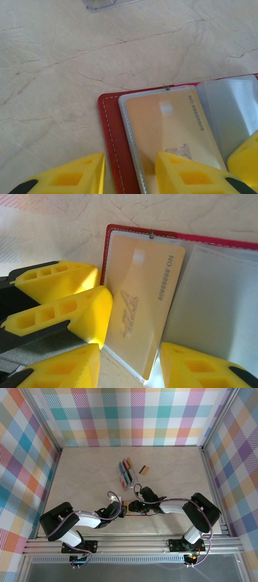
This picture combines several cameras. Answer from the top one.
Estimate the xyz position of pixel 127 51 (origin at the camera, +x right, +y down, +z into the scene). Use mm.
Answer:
(-1, -35, 130)

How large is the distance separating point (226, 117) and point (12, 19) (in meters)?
0.161

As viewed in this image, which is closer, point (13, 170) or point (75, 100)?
point (13, 170)

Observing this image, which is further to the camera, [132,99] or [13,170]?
[132,99]

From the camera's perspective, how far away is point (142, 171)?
9.3 cm

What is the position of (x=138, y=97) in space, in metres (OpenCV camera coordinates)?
(0.007, 0.000, 0.110)

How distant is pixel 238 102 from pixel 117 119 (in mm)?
92

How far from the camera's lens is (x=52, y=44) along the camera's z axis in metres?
0.113

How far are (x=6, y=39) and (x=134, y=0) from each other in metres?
0.107

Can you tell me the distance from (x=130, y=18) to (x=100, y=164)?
0.117 metres

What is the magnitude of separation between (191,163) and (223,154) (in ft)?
0.169

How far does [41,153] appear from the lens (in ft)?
0.293

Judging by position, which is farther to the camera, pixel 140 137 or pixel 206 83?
pixel 206 83

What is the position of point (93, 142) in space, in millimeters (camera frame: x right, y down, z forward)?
(-21, 27, 99)

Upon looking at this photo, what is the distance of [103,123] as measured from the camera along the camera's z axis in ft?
0.337

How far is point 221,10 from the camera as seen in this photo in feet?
0.627

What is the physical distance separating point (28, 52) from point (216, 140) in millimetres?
136

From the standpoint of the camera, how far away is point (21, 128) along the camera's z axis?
0.091 meters

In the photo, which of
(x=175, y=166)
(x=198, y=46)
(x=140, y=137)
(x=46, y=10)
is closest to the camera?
(x=175, y=166)

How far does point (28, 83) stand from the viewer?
0.100 metres

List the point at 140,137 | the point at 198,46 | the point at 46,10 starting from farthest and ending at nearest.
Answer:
the point at 198,46 > the point at 46,10 > the point at 140,137

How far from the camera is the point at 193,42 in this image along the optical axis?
156 mm

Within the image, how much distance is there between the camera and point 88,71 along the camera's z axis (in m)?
0.114
